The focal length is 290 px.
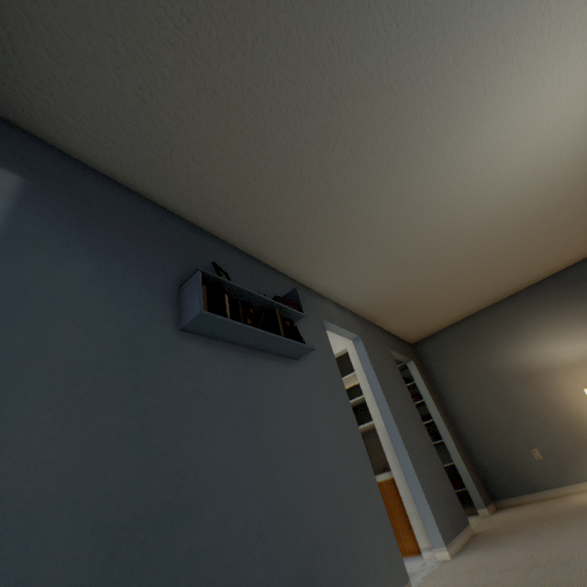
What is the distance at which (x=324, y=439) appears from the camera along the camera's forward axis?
2021 mm

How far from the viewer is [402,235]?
2.91 meters

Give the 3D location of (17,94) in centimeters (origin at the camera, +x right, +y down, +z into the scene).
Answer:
(-134, -97, 143)

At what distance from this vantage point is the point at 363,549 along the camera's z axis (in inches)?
68.7

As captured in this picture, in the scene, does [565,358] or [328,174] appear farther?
[565,358]

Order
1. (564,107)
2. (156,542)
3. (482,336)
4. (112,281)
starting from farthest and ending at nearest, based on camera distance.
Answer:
(482,336) → (564,107) → (112,281) → (156,542)

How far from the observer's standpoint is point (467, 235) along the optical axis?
3.15 metres

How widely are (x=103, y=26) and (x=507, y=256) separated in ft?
14.2

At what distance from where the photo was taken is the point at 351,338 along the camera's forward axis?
363cm

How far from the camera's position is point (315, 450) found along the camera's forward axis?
1.89 metres

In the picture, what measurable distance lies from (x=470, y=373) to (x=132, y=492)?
497 cm

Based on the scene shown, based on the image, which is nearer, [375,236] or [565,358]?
[375,236]

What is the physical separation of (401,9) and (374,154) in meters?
0.77

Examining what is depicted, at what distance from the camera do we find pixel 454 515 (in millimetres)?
2908

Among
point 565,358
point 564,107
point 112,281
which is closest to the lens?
point 112,281

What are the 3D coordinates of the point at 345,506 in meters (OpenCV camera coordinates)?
(0.32, 1.32, 1.82)

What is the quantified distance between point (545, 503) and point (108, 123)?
5539 mm

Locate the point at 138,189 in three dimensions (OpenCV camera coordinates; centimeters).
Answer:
(-103, -69, 194)

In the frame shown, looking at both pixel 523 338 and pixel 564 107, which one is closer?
pixel 564 107

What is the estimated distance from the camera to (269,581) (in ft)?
4.07

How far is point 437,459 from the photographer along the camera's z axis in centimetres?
334

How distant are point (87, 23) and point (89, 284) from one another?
1.15m

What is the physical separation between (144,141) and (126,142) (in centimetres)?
10
